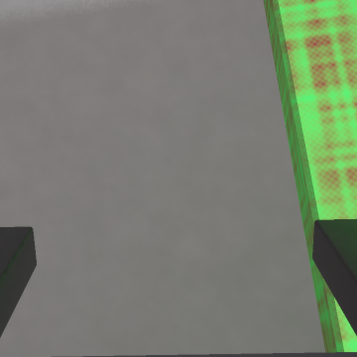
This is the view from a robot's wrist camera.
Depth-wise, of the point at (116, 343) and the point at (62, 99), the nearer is the point at (116, 343).
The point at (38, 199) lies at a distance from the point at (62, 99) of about 0.235 m.
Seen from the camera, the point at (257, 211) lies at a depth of 1.094 m.
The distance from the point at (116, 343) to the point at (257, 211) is 0.370 m.
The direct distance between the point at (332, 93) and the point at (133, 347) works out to 0.891 m.
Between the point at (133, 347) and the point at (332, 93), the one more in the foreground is the point at (332, 93).
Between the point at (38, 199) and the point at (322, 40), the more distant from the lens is the point at (38, 199).
